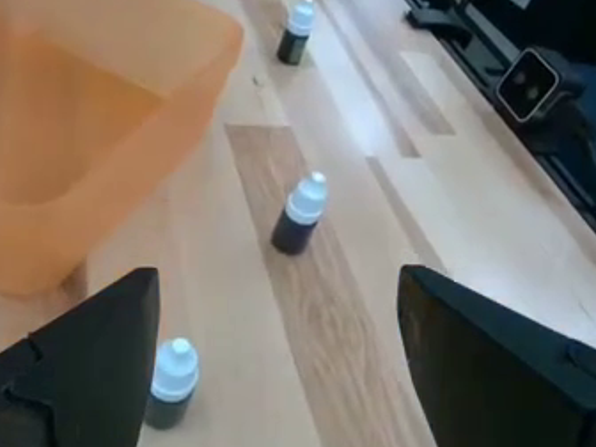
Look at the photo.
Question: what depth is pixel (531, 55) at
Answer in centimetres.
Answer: About 44.8 cm.

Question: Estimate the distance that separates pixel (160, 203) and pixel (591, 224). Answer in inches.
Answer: About 11.4 in.

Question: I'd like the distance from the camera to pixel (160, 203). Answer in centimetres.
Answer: About 30.4 cm.

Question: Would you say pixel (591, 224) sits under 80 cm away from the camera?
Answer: Yes.

